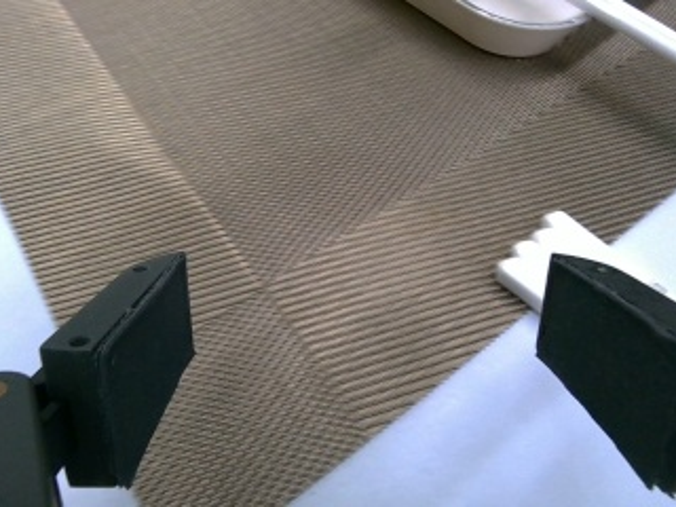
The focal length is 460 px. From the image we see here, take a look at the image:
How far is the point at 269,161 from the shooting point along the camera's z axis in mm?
157

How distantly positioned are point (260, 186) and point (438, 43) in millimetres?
104

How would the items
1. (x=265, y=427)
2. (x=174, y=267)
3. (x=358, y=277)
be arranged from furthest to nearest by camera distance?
(x=358, y=277) > (x=265, y=427) > (x=174, y=267)

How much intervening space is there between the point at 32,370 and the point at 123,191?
0.061 metres

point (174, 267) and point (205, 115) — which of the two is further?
point (205, 115)

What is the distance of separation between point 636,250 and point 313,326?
0.106 m

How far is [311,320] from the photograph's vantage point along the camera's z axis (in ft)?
0.427

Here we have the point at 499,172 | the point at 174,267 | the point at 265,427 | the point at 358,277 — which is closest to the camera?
the point at 174,267

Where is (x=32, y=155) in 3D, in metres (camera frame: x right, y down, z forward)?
(-0.105, -0.034, 0.154)

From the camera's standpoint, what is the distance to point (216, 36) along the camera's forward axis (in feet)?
0.623

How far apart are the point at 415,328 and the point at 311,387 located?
0.033m

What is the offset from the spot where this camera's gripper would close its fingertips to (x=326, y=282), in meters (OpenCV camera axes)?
(-0.010, 0.001, 0.022)

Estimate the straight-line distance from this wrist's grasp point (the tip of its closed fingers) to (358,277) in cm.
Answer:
2.4

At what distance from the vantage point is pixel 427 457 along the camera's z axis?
0.114 metres

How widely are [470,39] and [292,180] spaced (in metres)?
0.096

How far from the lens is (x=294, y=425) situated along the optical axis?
0.116 metres

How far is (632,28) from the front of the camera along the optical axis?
6.41 inches

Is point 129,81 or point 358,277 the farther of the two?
point 129,81

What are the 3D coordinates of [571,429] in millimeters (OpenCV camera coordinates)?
(60, 45, 119)

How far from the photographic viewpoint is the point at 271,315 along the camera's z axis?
13.0cm

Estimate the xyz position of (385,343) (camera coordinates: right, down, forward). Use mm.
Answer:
(13, 25, 128)

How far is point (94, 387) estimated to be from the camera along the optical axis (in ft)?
0.202

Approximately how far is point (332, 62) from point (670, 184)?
0.434ft

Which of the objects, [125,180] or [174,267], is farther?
[125,180]

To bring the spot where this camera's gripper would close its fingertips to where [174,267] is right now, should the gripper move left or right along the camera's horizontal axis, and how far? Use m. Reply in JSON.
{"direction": "left", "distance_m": 0.038}

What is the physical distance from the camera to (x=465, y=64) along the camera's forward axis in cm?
18.8

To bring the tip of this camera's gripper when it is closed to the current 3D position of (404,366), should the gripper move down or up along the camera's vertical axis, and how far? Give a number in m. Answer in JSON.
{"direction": "down", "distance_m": 0.023}
